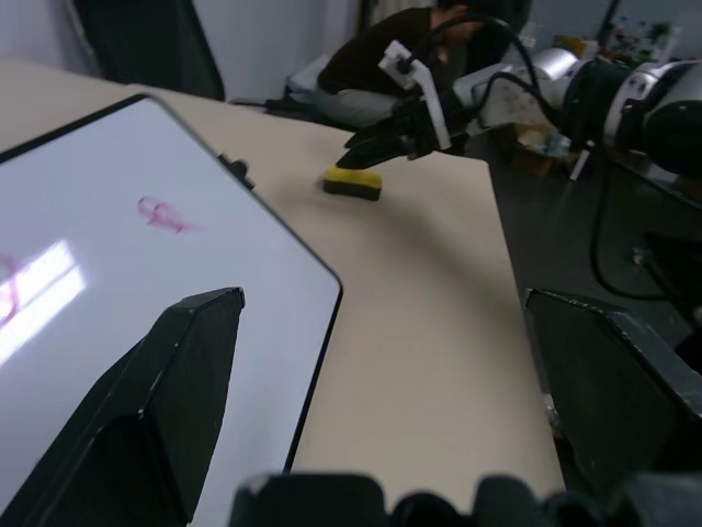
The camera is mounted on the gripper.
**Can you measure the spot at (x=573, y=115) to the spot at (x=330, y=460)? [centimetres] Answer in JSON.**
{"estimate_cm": 33.4}

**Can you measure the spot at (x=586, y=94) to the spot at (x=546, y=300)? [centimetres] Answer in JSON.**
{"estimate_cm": 33.7}

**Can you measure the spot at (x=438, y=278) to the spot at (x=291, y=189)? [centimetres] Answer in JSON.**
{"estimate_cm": 20.6}

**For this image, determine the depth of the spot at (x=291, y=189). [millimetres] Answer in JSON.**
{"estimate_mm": 507}

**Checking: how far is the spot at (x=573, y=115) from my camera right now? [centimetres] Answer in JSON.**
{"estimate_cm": 36.4}

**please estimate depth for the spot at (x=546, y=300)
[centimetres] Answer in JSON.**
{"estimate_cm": 9.5}

